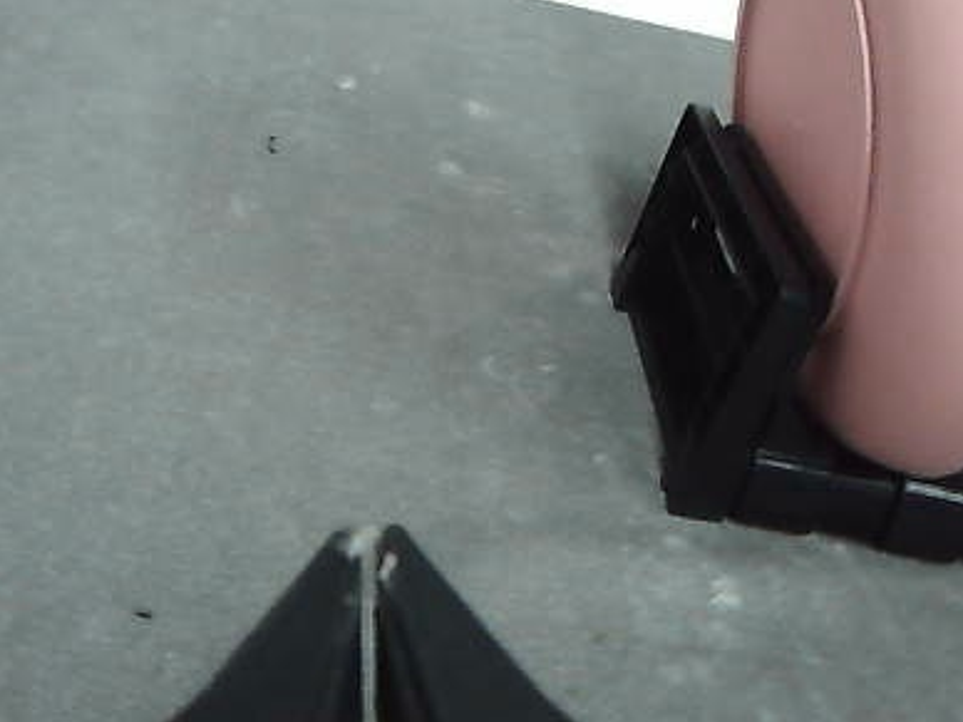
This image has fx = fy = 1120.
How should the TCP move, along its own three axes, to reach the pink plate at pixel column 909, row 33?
Right by 12 centimeters / up by 4 centimeters / forward by 15 centimeters.
